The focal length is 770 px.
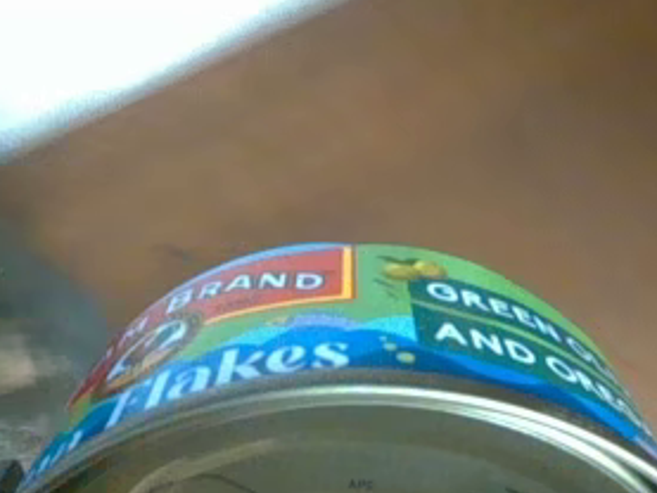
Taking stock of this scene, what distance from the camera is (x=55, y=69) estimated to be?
55.5cm

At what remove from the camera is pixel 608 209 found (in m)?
0.518

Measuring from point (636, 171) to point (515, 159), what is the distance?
0.274ft

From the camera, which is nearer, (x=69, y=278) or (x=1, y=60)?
(x=1, y=60)

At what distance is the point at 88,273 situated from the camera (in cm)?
57.8

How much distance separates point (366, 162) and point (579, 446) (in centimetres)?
50.5

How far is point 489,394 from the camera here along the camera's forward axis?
0.210 ft

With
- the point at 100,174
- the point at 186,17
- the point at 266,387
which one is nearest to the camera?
the point at 266,387

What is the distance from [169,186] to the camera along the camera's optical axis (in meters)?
0.589

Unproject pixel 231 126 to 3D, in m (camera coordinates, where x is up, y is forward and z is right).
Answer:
(0.093, 0.596, -0.074)

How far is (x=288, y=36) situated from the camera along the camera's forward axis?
613 millimetres

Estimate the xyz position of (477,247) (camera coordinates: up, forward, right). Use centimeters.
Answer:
(0.0, 52.7, 10.3)

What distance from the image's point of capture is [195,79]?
616mm

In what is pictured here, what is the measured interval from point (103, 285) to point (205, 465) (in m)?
0.529

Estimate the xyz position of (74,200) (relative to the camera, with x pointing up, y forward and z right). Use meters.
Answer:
(0.036, 0.601, -0.194)

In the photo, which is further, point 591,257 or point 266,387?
point 591,257

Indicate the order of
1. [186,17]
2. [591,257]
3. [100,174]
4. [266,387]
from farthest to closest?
[100,174], [186,17], [591,257], [266,387]

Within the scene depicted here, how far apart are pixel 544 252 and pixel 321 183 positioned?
6.56 inches

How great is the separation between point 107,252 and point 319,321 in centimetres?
53.5

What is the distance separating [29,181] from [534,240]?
0.390 meters

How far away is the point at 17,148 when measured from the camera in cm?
61.8

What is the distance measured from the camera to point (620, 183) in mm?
522
